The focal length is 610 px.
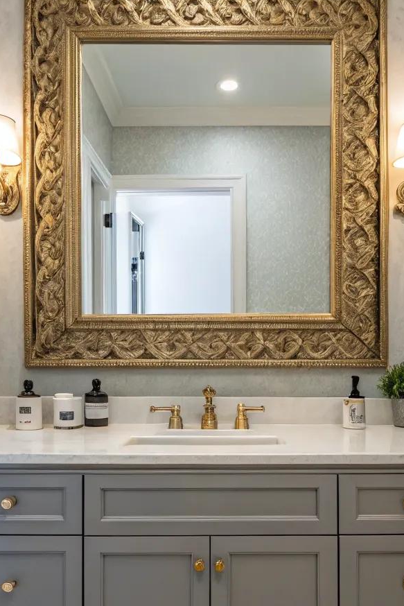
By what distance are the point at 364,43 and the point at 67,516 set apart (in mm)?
1784

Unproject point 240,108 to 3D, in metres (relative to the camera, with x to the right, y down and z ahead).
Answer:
(0.13, -0.65, 2.14)

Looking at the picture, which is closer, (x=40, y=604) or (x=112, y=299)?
(x=40, y=604)

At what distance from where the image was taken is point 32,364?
2.07 meters

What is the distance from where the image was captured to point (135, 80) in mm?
2171

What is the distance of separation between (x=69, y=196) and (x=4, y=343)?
548 mm

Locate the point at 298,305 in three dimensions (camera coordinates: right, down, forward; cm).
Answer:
(33, 1, 209)

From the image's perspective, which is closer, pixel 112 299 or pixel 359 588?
pixel 359 588

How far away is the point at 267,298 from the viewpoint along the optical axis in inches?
82.3

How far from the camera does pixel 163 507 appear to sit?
1524mm

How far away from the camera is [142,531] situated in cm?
151

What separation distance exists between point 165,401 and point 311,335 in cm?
55

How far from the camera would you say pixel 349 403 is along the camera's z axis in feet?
6.38

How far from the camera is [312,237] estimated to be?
2.11m

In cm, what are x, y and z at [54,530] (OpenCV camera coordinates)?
(-38, 58, 152)

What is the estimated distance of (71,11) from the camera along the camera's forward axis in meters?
2.18

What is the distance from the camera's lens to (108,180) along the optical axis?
213 cm

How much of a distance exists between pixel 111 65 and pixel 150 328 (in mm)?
907

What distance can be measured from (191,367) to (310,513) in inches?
28.4

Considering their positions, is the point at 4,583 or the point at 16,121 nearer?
the point at 4,583

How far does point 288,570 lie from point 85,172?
1.43 m
